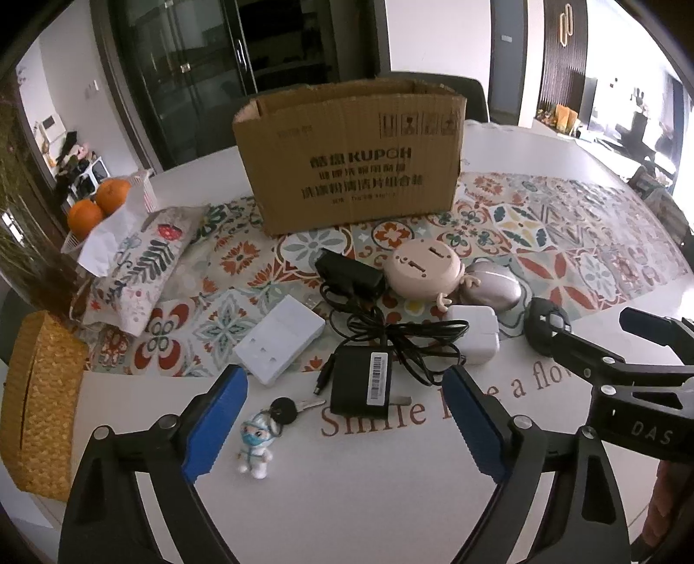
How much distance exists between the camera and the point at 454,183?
268mm

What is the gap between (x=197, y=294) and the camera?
11.04 inches

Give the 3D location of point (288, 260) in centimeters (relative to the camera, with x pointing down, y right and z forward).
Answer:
(-3.8, -6.2, 29.3)

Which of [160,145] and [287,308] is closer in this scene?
[287,308]

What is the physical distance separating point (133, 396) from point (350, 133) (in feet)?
1.156

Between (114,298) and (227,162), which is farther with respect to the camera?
(227,162)

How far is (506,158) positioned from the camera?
0.409 metres

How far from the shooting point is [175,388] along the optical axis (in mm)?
213

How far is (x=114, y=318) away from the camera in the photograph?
8.82 inches

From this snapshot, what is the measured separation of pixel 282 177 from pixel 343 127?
8.1 cm

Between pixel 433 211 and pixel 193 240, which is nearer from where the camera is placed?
pixel 433 211

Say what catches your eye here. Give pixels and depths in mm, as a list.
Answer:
- table [390, 498]: 149 mm
- black power adapter [362, 383]: 175 mm
- patterned runner [564, 242]: 267 mm
- cardboard box [351, 160]: 240 mm
- white charger [475, 332]: 187 mm
- silver oval case [495, 286]: 211 mm

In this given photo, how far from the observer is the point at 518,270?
0.820ft

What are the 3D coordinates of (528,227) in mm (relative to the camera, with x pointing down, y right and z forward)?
(-90, 247, 288)

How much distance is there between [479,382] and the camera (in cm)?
19.1

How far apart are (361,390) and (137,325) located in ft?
0.797

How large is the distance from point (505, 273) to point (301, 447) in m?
0.233

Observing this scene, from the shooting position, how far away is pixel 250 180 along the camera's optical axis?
0.809 feet
